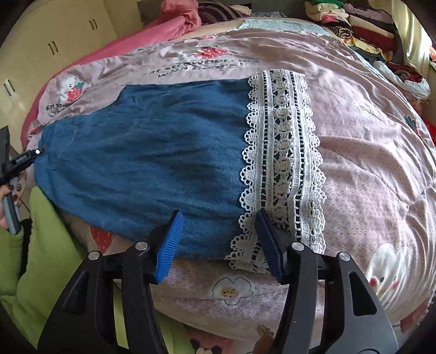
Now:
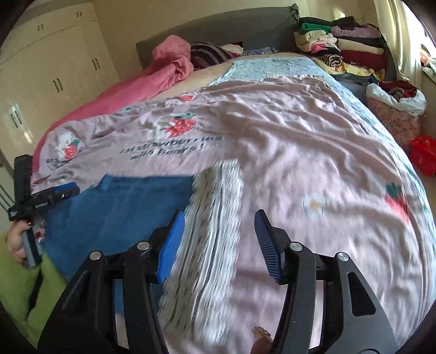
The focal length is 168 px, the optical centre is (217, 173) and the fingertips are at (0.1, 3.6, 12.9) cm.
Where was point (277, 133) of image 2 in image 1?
[314, 61]
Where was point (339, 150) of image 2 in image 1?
[367, 81]
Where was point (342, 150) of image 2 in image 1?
[368, 81]
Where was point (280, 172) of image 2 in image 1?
[328, 81]
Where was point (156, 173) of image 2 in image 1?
[197, 79]
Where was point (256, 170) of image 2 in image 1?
[308, 76]
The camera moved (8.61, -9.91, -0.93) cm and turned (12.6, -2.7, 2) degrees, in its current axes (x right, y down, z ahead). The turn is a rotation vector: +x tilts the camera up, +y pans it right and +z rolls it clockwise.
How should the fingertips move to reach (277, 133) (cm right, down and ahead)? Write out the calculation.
In image 1: (314, 61)
Lens distortion: too large to triangulate
Estimated depth ≈ 26.7 cm
Right of the camera ≈ 10.2 cm
Down from the camera ≈ -6.9 cm
Offset = (right, down, depth) − fingertips = (10.2, -6.9, 26.7) − (0.1, 3.6, 12.9) = (10.1, -10.5, 13.8) cm
Between the fingers? no
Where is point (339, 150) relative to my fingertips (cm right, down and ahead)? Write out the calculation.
In image 1: (367, 81)
Lens distortion: too large to triangulate
Estimated depth ≈ 20.3 cm
Right of the camera ≈ 18.5 cm
Down from the camera ≈ -3.4 cm
Offset = (right, down, depth) − fingertips = (18.5, -3.4, 20.3) − (0.1, 3.6, 12.9) = (18.4, -7.0, 7.4) cm
Between the fingers? no
